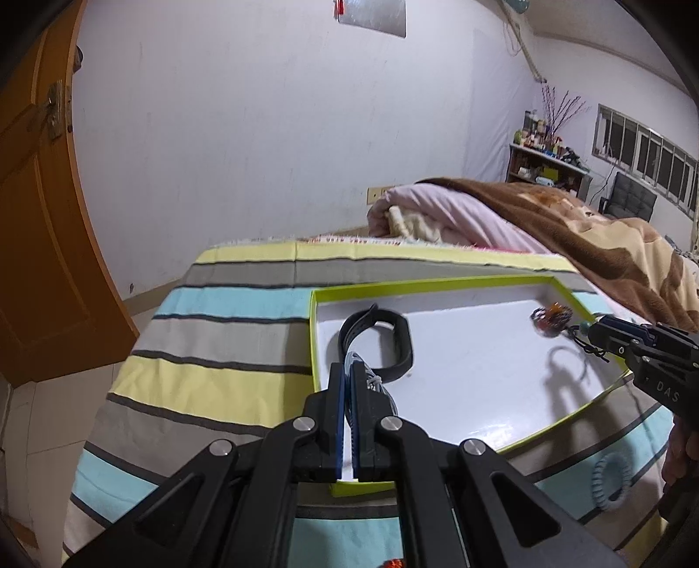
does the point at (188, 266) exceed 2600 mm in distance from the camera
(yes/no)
no
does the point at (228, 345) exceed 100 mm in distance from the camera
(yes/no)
yes
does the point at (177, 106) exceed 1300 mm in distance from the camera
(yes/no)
no
